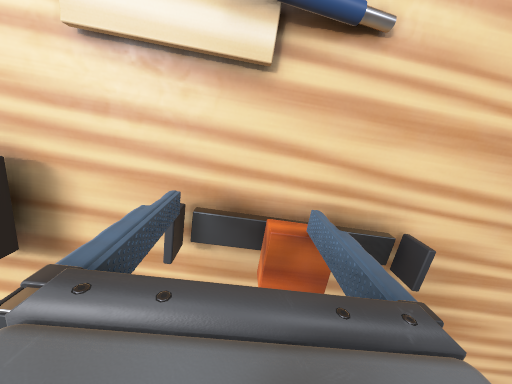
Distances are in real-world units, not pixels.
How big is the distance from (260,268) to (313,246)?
0.07 meters

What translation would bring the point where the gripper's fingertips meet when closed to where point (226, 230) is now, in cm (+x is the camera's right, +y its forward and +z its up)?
(-2.9, 6.6, -3.1)

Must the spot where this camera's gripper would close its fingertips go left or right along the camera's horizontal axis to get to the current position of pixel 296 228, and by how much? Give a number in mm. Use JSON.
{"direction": "right", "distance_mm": 54}

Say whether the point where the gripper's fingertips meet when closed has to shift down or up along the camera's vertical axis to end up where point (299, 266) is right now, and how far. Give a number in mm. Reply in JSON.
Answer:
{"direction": "down", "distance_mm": 60}

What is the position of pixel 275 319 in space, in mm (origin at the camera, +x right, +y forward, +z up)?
(6, 63, -39)

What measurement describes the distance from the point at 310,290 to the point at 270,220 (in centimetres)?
8.9

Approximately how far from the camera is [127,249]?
110 mm

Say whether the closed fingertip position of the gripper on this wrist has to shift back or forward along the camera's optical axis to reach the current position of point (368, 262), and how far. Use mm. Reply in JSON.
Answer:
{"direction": "back", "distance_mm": 82}

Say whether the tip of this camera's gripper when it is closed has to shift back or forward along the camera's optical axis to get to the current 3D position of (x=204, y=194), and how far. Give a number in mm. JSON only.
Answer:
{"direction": "forward", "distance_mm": 79}

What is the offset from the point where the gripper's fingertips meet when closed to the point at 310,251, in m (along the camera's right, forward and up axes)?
(0.067, 0.011, -0.042)

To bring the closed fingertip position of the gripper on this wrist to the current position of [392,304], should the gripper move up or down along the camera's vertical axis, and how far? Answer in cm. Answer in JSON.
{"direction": "down", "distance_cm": 2.2}

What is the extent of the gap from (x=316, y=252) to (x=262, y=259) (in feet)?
0.19

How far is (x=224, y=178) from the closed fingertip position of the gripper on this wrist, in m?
0.09

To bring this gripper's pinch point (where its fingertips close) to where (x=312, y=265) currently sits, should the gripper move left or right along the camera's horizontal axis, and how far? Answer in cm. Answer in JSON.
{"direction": "right", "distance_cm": 7.0}

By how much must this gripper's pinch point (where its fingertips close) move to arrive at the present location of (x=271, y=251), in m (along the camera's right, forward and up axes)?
(0.026, 0.009, -0.042)

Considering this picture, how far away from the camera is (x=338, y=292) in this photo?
34.3 centimetres

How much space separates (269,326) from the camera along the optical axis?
0.06m

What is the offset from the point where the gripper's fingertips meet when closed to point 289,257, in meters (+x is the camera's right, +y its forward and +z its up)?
(0.045, 0.012, -0.049)

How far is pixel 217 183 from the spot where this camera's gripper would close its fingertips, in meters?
0.09

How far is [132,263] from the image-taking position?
118 millimetres
